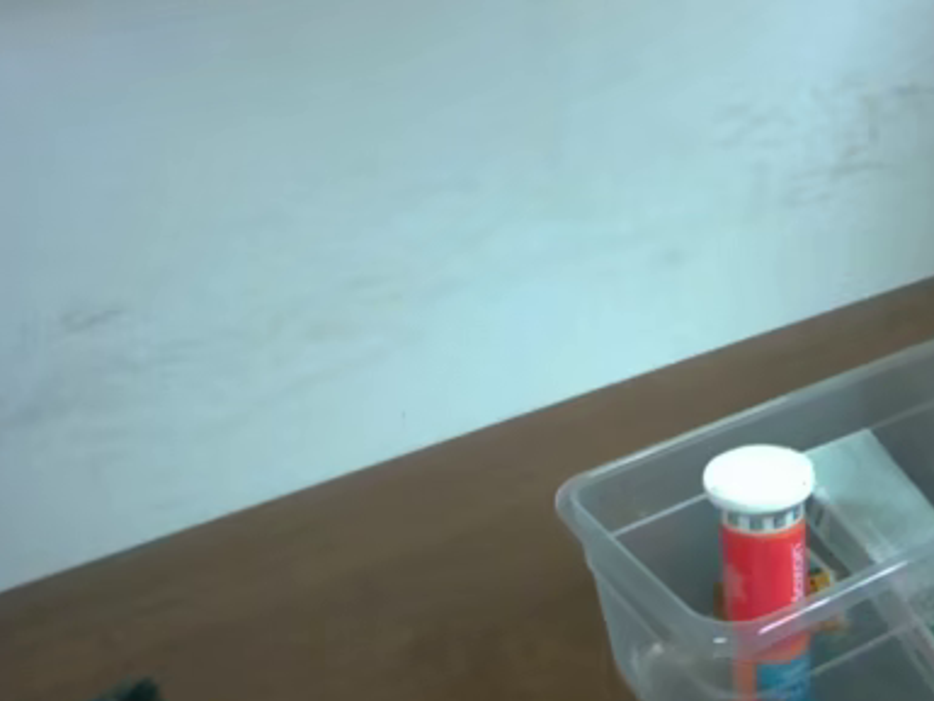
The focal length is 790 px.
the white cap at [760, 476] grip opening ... 3.3 centimetres.
